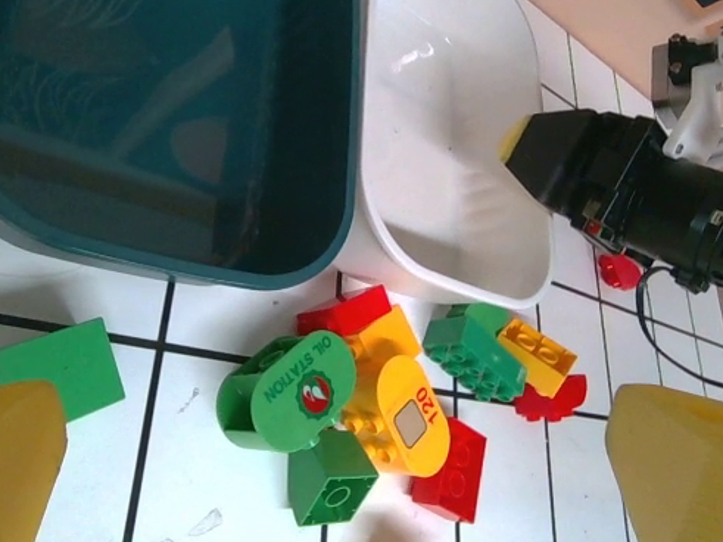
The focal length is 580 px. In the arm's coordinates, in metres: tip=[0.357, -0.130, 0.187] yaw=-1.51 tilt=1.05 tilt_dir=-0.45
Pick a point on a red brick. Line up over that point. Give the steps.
Red brick: pixel (455, 469)
Going straight down, the gripper lands at: (33, 427)
Gap right in the picture ≈ 0.215 m
Gap up in the picture ≈ -0.019 m
Picture right, in the arm's axes = (cos(yaw), sin(yaw)) = (cos(-1.51), sin(-1.51)) = (0.061, -0.998)
Picture up, in the arm's axes = (-sin(yaw), cos(yaw)) = (0.998, 0.061)
Move = gap right × picture right + gap up × picture up = 0.215 × (0.061, -0.998) + (-0.019) × (0.998, 0.061) = (-0.006, -0.216) m
New position = tip + move = (0.357, -0.130) + (-0.006, -0.216) = (0.351, -0.346) m
Length of the move = √((-0.006)² + (-0.216)²) = 0.216 m
Already lined up (within 0.02 m)? 0.216 ≥ 0.02, so no
